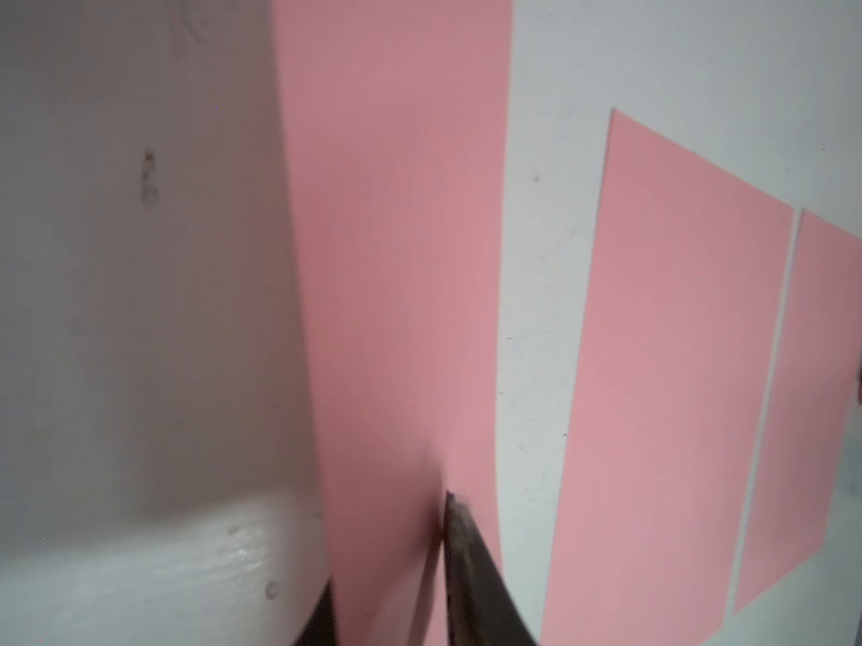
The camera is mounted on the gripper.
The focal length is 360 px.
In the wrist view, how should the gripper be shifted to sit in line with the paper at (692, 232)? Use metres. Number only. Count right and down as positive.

0.144, -0.040

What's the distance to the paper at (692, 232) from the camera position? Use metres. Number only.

0.187

